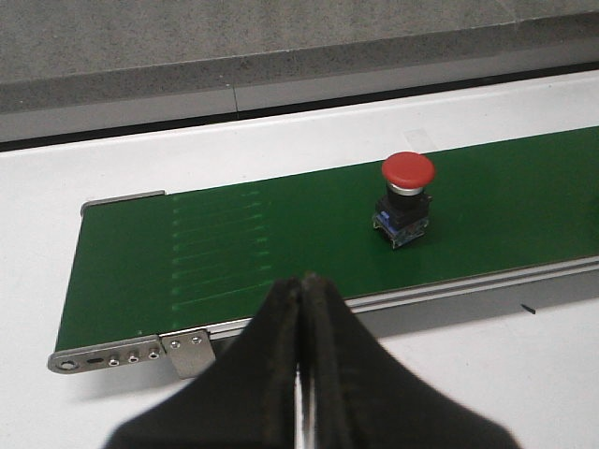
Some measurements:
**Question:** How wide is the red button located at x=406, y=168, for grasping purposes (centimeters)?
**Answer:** ~3.8 cm

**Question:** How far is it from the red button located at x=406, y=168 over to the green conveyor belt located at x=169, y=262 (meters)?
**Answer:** ~0.207 m

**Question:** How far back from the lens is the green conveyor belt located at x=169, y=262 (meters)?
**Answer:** ~0.384 m

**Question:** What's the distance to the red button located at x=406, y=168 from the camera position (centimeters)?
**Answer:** ~34.2 cm

